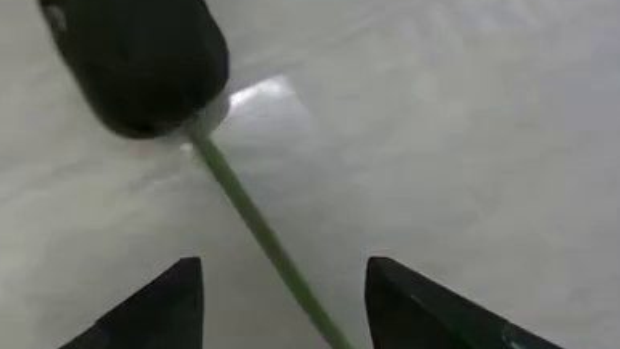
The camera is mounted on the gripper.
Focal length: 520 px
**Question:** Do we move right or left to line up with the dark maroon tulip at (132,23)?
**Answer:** left

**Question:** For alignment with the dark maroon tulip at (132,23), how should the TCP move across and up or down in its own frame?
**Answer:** left: 0.037m / up: 0.051m

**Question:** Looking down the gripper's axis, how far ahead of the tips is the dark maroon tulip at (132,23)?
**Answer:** approx. 0.042m

